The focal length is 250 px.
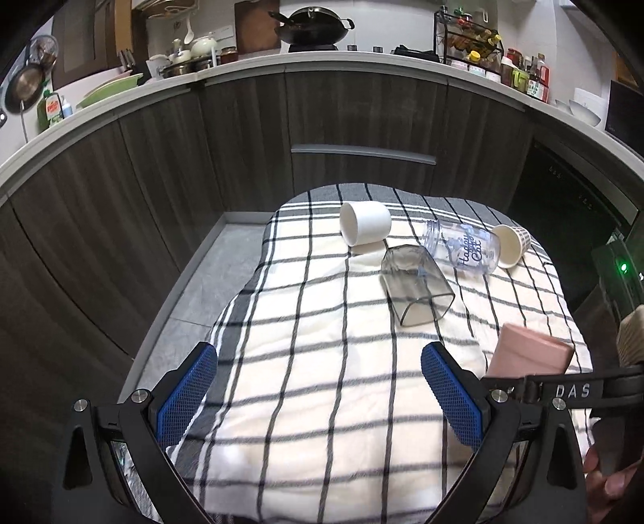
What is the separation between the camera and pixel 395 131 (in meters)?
0.802

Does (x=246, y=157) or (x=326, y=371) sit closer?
(x=326, y=371)

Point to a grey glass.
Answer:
(415, 285)

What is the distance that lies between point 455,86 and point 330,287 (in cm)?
88.8

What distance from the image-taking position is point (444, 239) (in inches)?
12.68

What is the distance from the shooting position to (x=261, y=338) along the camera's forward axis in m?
0.282

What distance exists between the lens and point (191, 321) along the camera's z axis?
0.874 metres

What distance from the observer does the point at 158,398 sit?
0.063 meters

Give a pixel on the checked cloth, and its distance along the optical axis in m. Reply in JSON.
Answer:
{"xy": [323, 362], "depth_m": 0.261}

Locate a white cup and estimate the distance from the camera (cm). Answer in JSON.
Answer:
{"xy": [365, 223], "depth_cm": 34.8}

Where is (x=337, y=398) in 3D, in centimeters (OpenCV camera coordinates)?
(2.0, 12.8, 23.2)

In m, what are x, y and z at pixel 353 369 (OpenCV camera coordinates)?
(0.038, 0.103, 0.254)

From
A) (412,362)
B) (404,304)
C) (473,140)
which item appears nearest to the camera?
(412,362)

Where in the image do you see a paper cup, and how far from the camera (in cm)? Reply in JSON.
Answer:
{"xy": [510, 244], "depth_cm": 32.4}

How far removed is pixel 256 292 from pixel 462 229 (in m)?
0.310

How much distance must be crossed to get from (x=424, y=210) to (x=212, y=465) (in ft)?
1.789

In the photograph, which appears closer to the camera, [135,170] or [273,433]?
[273,433]

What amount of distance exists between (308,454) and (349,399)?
0.071 meters

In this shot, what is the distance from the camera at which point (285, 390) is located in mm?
238

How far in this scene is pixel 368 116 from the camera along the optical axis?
2.558 ft

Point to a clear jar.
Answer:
(463, 250)

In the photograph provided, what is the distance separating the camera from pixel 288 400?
23.0cm
